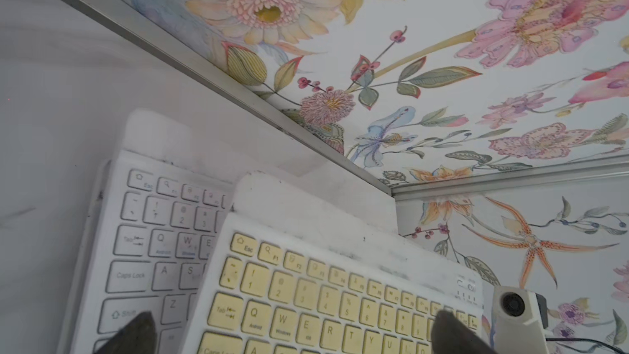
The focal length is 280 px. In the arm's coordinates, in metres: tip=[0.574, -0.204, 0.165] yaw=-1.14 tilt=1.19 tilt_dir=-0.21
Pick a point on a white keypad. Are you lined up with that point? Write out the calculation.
White keypad: at (139, 179)
Where the gripper would land if lowered vertically: (186, 317)
Gap right in the image: about -0.017 m
Gap up in the image: about 0.063 m
Image right, in the arm's axes = (cos(yaw), sin(yaw)) = (cos(-1.14), sin(-1.14)) = (0.418, -0.909)
Image up, in the arm's axes = (-sin(yaw), cos(yaw)) = (0.909, 0.418)
Move = gap right * image right + gap up * image up = -0.017 * (0.418, -0.909) + 0.063 * (0.909, 0.418) = (0.050, 0.042) m
Goal = tip + move = (0.574, -0.204) + (0.050, 0.042) = (0.624, -0.162) m
Distance to move = sqrt(0.050^2 + 0.042^2) = 0.065 m
Lined up (within 0.02 m)? 0.065 >= 0.02, so no
